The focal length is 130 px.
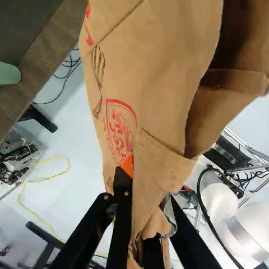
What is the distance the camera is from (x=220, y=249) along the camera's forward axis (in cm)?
35.7

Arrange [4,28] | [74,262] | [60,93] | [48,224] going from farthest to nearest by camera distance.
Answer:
[48,224], [60,93], [4,28], [74,262]

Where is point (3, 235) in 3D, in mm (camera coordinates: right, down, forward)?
(-1617, 1242, 1541)

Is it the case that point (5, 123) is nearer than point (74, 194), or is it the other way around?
point (5, 123)

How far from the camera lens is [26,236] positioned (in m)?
1.542

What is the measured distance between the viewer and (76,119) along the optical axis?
1196mm

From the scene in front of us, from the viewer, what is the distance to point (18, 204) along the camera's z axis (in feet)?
4.651

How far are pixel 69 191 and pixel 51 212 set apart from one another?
14.30 inches

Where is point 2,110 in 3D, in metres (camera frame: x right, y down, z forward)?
(-0.552, -0.100, 0.556)

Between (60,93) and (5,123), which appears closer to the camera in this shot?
(5,123)

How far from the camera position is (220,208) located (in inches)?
18.00

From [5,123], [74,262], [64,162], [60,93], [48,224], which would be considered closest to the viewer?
[74,262]

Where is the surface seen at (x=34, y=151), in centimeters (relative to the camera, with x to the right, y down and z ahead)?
(-84.0, 14.3, 111.3)

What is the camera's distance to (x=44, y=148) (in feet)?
4.130

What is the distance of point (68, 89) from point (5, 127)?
2.163 feet

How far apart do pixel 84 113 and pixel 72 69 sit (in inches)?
14.01

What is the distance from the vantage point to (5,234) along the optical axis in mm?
1534

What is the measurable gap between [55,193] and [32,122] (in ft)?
2.486

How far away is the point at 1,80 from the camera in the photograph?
0.440m

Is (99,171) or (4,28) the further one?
(99,171)

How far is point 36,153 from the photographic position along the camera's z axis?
110.3 cm

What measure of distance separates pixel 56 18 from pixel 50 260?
2461mm

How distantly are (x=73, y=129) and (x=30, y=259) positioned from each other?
193.6 cm
